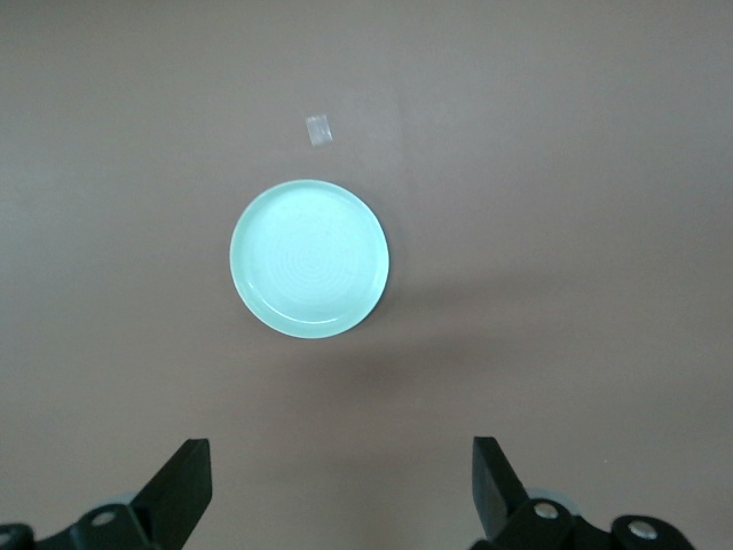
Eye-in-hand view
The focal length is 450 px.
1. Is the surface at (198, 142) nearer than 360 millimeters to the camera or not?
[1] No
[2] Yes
[1] No
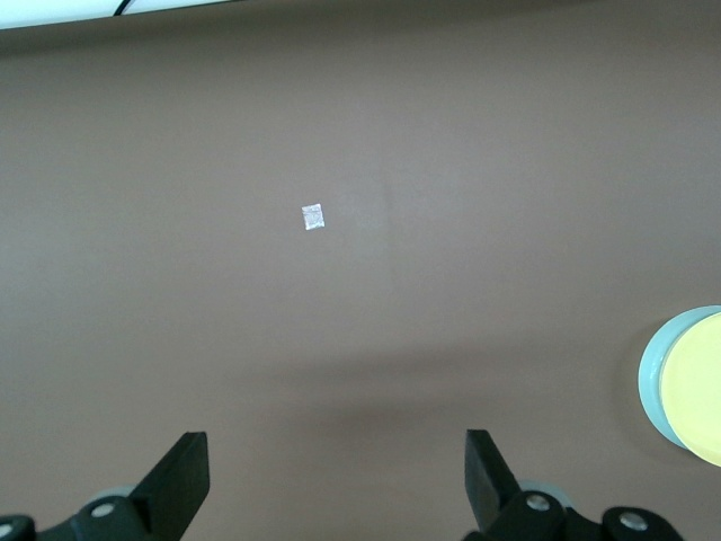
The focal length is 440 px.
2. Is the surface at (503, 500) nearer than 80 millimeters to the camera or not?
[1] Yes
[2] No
[2] No
